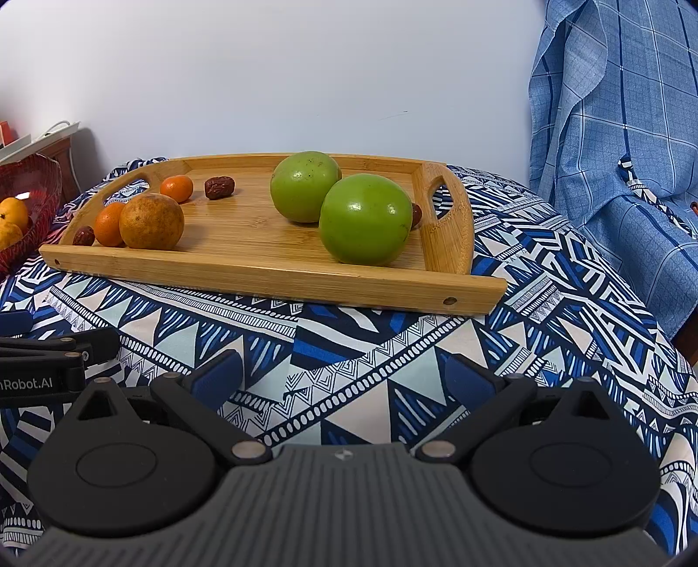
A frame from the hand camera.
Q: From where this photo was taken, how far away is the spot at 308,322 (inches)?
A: 7.1
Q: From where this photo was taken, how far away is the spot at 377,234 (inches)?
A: 7.1
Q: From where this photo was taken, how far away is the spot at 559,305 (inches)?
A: 8.0
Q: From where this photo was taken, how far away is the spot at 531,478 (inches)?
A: 1.6
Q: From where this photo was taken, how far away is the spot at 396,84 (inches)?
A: 19.0
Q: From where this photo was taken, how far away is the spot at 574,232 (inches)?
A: 13.1
